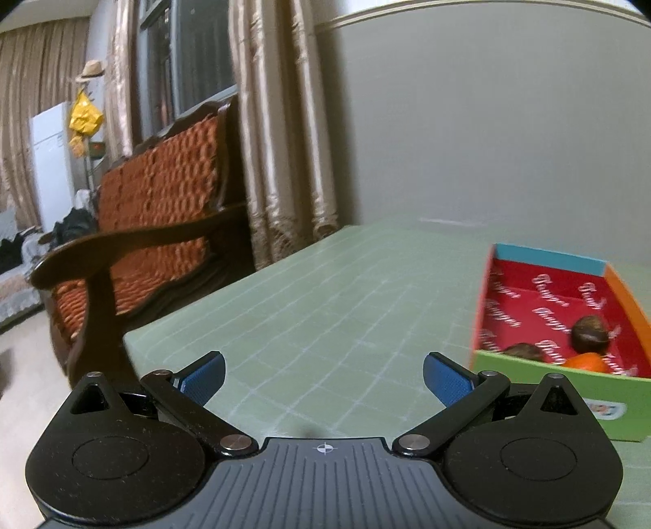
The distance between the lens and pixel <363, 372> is 9.4 in.
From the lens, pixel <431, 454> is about 2.2 in away.
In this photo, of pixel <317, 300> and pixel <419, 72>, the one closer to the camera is pixel <317, 300>.
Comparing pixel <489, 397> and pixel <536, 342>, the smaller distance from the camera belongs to pixel <489, 397>.
